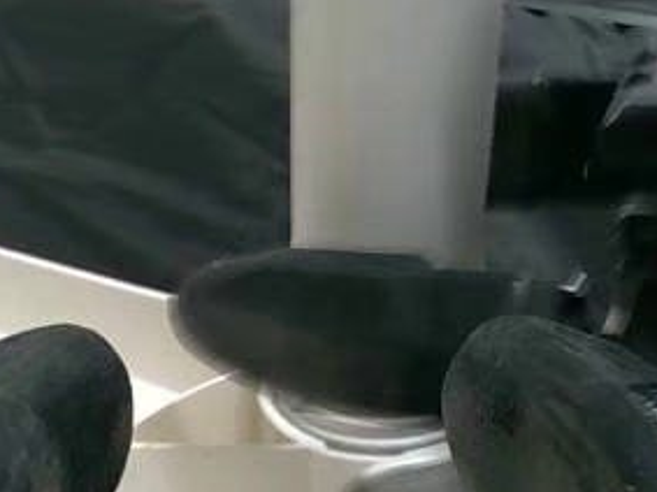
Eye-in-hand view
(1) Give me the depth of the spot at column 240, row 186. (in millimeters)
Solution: 326 mm
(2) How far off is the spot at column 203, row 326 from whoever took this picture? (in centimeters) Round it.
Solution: 17 cm
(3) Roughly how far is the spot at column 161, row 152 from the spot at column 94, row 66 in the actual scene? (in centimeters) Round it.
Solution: 9 cm
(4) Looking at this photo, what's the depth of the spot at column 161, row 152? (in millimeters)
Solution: 348 mm
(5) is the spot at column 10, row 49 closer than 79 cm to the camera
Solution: yes
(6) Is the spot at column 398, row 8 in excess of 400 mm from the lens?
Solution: no
